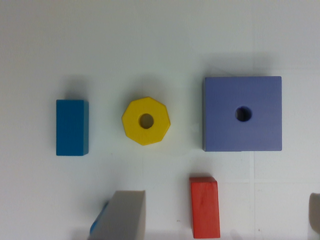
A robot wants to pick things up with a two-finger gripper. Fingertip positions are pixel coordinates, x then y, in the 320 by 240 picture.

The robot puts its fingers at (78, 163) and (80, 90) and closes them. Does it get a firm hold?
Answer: Yes

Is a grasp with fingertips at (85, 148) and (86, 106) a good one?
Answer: No

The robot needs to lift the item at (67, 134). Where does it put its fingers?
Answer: [[52, 127], [98, 127]]

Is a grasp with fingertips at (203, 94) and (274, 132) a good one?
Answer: No

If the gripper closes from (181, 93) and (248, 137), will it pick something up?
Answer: No

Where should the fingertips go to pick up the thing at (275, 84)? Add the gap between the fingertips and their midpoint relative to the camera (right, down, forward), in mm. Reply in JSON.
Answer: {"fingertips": [[238, 153], [239, 73]], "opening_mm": 90, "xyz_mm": [88, -6, 345]}

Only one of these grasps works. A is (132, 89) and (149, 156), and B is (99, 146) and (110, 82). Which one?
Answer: A

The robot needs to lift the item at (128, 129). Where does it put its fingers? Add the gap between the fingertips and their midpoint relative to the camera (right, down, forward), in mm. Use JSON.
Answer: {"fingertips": [[139, 90], [154, 152]], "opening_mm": 72, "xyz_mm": [-16, 2, 346]}

